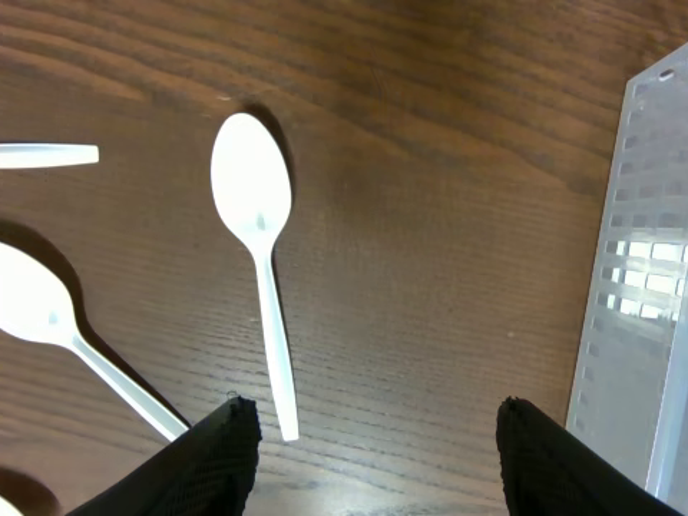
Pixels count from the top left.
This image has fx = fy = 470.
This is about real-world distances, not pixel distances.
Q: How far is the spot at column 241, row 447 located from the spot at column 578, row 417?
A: ~21.6cm
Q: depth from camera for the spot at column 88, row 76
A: ~23.5cm
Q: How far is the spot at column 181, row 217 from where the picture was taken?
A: ~24.1cm
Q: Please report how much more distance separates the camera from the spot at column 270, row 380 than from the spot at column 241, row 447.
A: ~15.9cm
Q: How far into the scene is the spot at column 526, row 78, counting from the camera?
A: ~23.8cm
